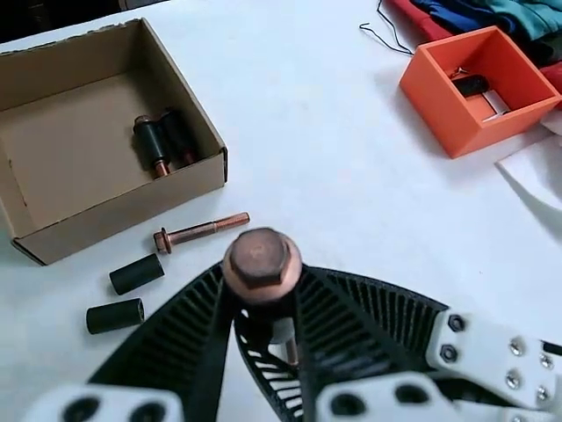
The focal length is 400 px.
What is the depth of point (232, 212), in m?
0.329
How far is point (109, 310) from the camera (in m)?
0.270
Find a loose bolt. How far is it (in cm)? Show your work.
Position in the image: (203, 230)
Edges: (155, 243), (237, 226)
Size in the image = sqrt((237 - 155)**2 + (243 - 226)**2) = 84 px
Actual size ~ 6.4 cm
Depth = focal length * actual size / size in the image = 400 * 6.4 / 84 = 30.5 cm
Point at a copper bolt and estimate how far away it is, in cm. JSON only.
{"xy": [262, 262], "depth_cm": 11.2}
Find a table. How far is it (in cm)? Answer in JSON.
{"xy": [334, 176], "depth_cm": 35.5}
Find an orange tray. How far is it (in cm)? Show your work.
Position in the image: (439, 105)
Edges: (425, 122), (523, 52)
Size in the image = sqrt((523 - 425)**2 + (122 - 52)**2) = 120 px
Actual size ~ 11.5 cm
Depth = focal length * actual size / size in the image = 400 * 11.5 / 120 = 38.3 cm
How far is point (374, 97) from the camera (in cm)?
40.1
